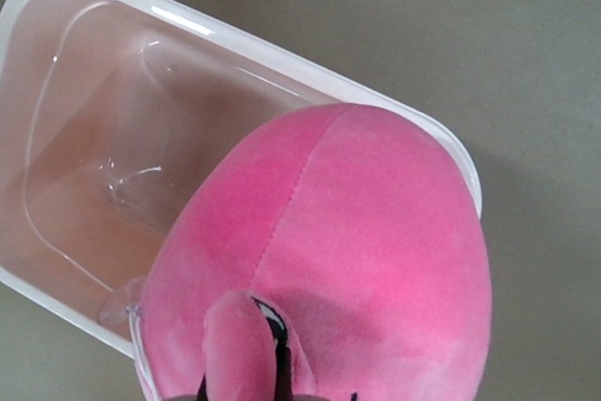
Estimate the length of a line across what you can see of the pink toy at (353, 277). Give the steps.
True size ~ 13.5 cm
Opposite edges: (143, 345), (482, 236)
Size in the image = sqrt((482 - 143)**2 + (345 - 236)**2) = 356 px
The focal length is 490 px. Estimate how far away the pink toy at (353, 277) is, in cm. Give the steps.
Depth = focal length * true size / size in the image = 490 * 13.5 / 356 = 18.6 cm
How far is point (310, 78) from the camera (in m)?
0.279
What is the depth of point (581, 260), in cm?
40.6
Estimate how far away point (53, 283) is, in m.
0.370
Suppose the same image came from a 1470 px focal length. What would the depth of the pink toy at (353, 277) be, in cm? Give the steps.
Depth = focal length * true size / size in the image = 1470 * 13.5 / 356 = 55.7 cm
